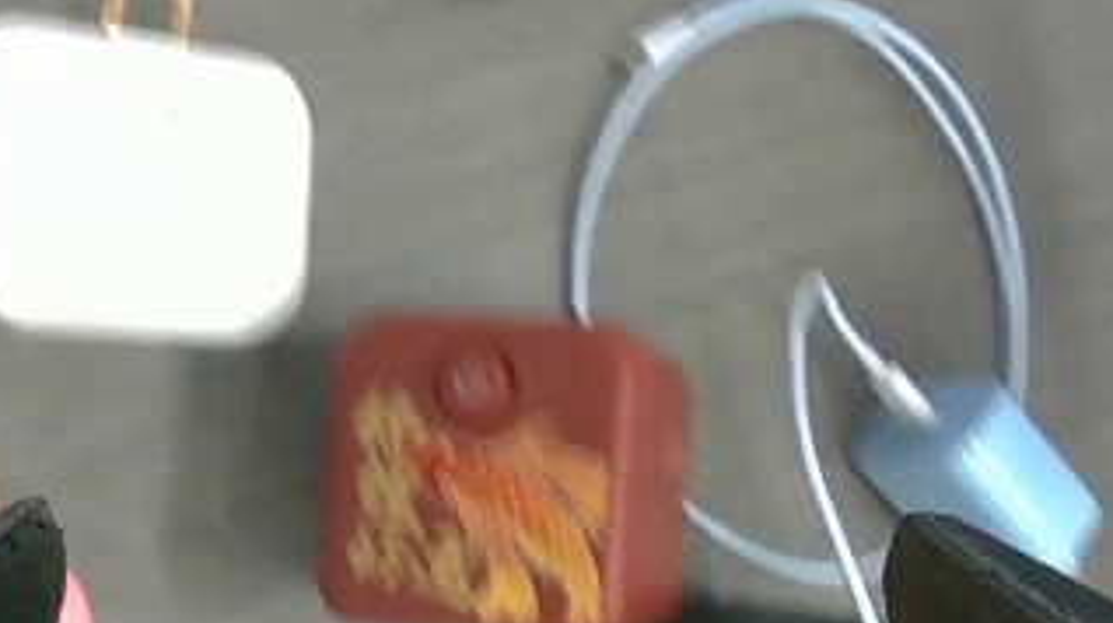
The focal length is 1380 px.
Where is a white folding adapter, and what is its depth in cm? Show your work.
Location: (131, 201)
Edge pixels: (123, 336), (138, 28)
Apparent size = √((138 - 123)² + (336 - 28)²) = 308 px
Real size ≈ 5.8 cm
Depth = focal length · real size / apparent size = 1380 · 5.8 / 308 = 26.0 cm
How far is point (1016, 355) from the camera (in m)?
0.383
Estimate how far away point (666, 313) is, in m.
0.330
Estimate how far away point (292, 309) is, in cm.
28.4
